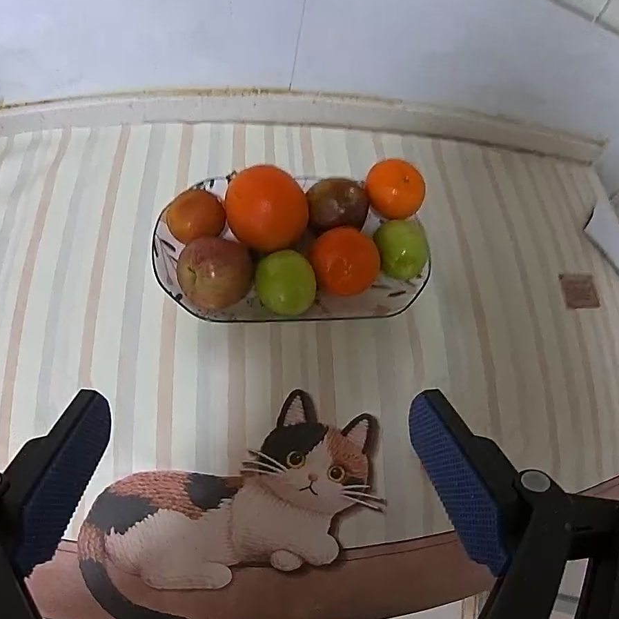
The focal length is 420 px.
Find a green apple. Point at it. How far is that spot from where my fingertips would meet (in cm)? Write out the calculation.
Where the fingertips would meet: at (255, 386), depth ≈ 13.1 cm
Green apple: at (283, 276), depth ≈ 35.6 cm
Ahead = object depth - fingertip depth = 35.6 - 13.1 = 22.5 cm
Right of the fingertips ≈ 2.3 cm
Down from the fingertips ≈ -3.4 cm
Total distance = sqrt(ahead^2 + right^2 + down^2) = sqrt(22.5^2 + 2.3^2 + (-3.4)^2) = 22.9 cm
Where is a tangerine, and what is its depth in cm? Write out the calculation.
Position in the image: (263, 201)
Edges: (257, 165), (275, 251)
Span in pixels = sqrt((275 - 257)^2 + (251 - 165)^2) = 88 px
Real span ≈ 8.0 cm
Distance from the camera = focal length * real span / span in pixels = 420 * 8.0 / 88 = 38.2 cm
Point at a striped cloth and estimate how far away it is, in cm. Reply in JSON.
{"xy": [45, 301], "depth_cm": 39.1}
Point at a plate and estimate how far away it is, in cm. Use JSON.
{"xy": [386, 297], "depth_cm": 40.1}
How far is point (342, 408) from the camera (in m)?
0.367
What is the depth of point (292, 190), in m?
0.378
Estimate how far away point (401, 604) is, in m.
0.285
